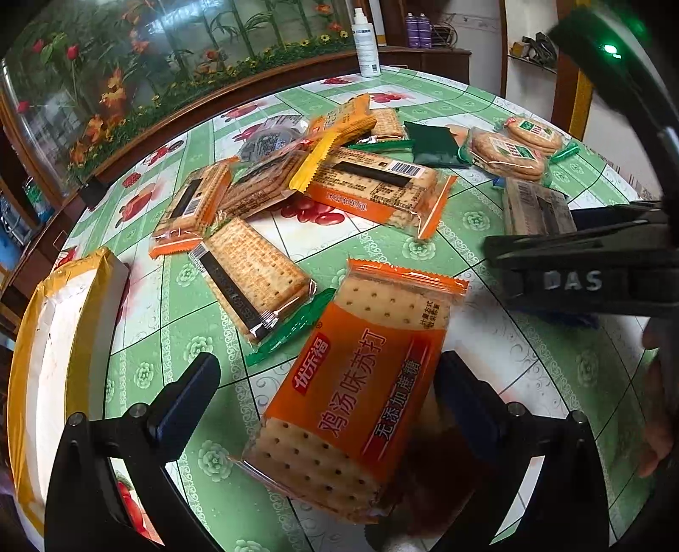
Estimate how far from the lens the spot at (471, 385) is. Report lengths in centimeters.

7.6 cm

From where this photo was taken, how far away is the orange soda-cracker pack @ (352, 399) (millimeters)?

92 mm

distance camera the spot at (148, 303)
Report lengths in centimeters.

17.3 cm

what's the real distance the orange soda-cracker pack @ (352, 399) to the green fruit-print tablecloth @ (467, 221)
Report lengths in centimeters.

13.7 cm

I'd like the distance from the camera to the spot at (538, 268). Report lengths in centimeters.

7.2 cm

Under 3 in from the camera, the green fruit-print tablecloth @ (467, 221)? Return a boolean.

False

